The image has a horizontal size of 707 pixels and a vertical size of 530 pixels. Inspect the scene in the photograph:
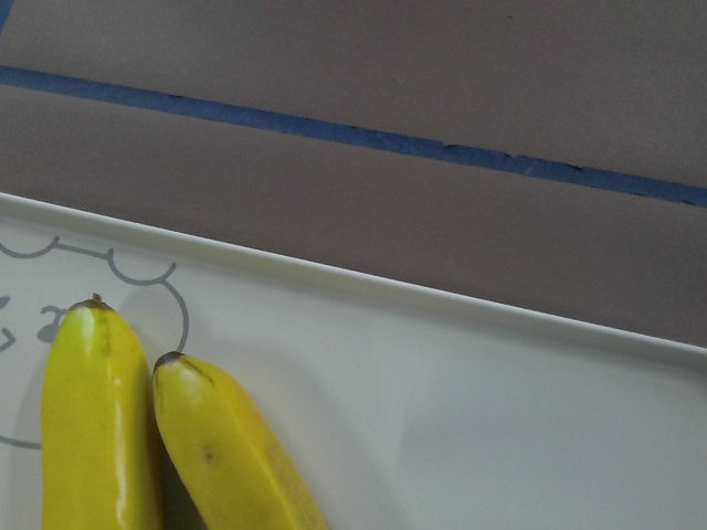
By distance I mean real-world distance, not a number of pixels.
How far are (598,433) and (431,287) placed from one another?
0.306 feet

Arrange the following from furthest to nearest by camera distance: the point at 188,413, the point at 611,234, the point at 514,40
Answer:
the point at 514,40 > the point at 611,234 > the point at 188,413

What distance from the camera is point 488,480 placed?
213mm

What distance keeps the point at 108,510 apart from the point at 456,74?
0.786 feet

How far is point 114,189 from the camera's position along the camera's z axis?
239 mm

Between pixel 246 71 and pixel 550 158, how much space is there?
155 mm

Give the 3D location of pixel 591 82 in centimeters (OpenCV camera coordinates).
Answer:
(12.0, -9.4, 25.9)

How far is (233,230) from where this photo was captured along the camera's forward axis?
0.24 meters

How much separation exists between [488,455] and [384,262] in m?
0.09

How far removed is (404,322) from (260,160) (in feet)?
0.34

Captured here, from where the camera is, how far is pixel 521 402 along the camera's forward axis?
0.22 metres

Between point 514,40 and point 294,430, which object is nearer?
point 294,430

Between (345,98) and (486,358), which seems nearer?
(486,358)

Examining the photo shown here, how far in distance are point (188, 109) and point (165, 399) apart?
0.459 feet

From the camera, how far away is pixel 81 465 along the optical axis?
17.7cm

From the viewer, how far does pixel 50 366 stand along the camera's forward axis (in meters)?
0.19

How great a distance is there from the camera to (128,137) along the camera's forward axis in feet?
0.81

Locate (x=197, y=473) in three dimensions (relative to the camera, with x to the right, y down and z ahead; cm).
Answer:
(-5.4, 7.1, 17.8)

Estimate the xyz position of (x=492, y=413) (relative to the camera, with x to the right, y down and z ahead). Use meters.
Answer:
(0.059, 0.062, 0.219)

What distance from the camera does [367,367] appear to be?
0.22 meters

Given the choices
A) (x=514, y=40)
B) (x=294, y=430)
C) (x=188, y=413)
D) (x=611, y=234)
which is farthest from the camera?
(x=514, y=40)

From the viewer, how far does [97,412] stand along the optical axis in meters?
0.18

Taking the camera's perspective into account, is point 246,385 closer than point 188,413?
No
